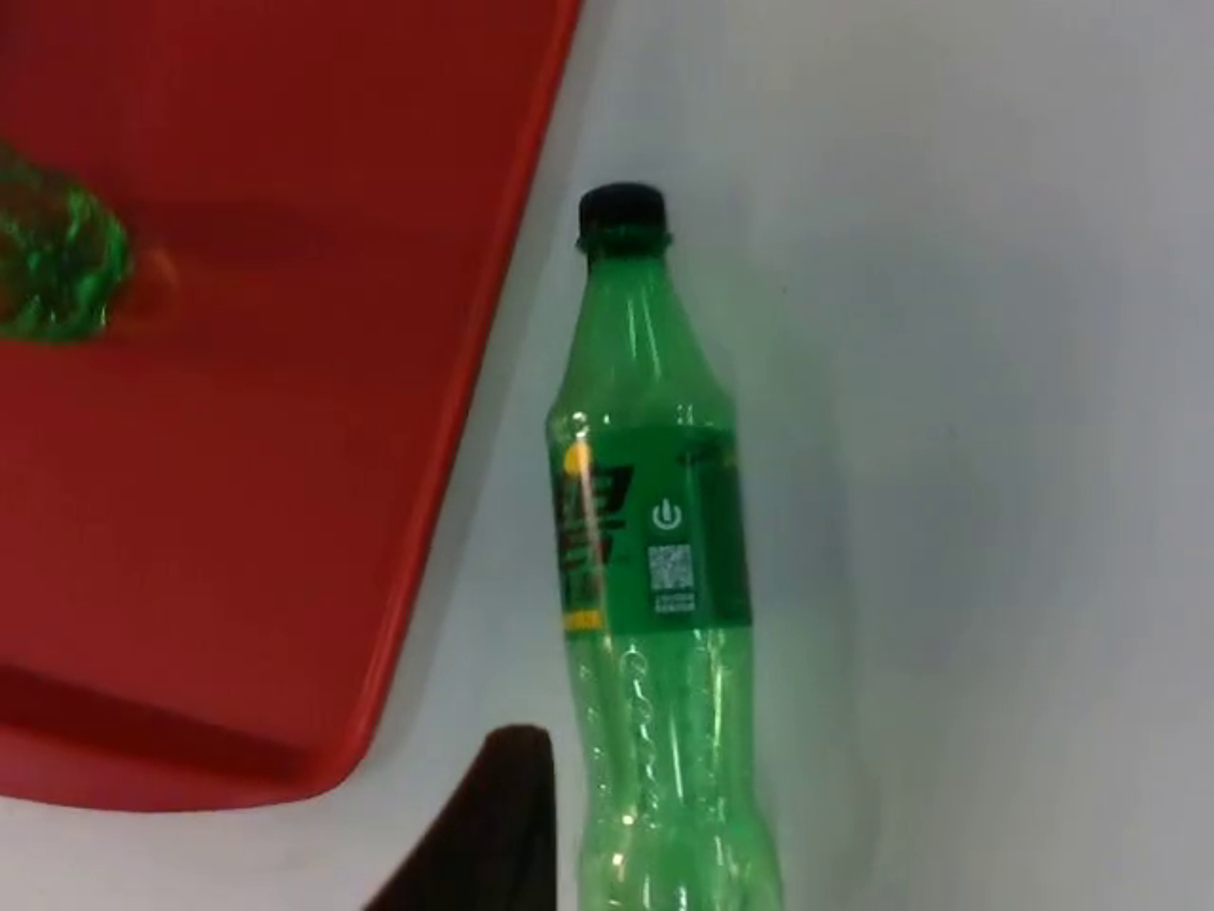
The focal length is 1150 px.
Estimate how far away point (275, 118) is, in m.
0.43
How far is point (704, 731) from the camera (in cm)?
33.5
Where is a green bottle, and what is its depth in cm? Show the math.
Pixel: (65, 251)
Opposite edges: (66, 177), (66, 340)
Size in the image = 340 - 177 = 163 px
Real size: about 5.6 cm
Depth = focal length * real size / size in the image = 1150 * 5.6 / 163 = 39.5 cm
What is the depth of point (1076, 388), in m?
0.39
